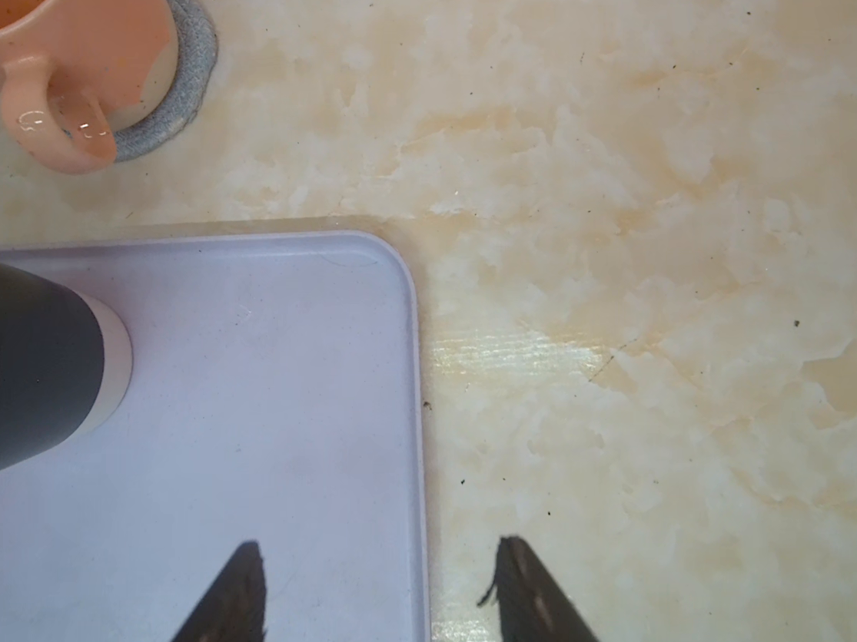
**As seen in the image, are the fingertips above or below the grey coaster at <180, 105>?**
Below

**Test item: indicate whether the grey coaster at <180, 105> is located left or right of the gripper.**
Left

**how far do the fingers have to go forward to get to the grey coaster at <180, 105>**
23.0 centimetres

